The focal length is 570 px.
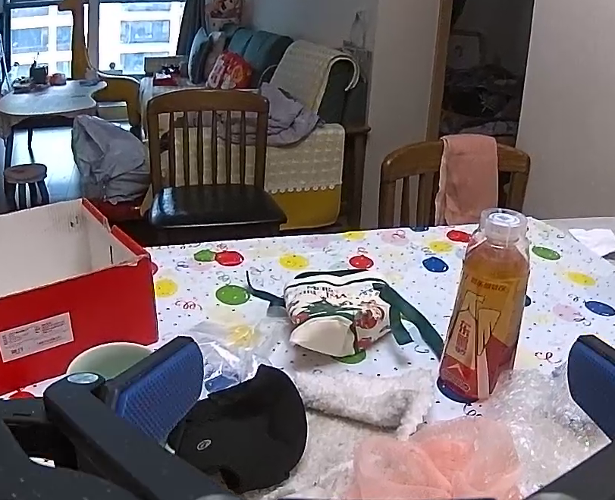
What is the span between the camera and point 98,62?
185.04 inches

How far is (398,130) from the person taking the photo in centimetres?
240.3

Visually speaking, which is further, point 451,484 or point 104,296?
point 104,296

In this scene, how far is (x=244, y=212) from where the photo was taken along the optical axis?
182.5 centimetres

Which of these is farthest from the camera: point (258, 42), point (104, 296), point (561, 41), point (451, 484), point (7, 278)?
point (258, 42)

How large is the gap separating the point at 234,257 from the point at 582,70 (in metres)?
0.940

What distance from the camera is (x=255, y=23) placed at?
4.064 metres

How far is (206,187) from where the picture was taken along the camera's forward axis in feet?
6.631

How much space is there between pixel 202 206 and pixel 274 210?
0.784 ft

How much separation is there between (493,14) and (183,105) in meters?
3.051

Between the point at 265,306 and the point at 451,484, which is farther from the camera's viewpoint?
the point at 265,306

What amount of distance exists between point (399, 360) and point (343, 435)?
5.46 inches

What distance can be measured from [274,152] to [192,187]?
13.60 inches

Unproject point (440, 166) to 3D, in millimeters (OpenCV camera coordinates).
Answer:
(329, -207, 1380)

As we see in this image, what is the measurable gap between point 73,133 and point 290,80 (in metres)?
1.088

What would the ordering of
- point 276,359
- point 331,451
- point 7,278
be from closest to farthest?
1. point 331,451
2. point 276,359
3. point 7,278

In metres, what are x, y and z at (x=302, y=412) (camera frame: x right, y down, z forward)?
(-0.007, 0.132, 0.453)

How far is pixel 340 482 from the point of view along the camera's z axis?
1.394ft

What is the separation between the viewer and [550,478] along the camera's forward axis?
1.379 ft

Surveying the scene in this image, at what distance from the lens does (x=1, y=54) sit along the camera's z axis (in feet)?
14.509

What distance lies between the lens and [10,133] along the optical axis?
3.036 m

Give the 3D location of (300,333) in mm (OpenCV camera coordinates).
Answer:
(-8, 81, 554)

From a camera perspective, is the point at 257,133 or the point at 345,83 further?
the point at 345,83
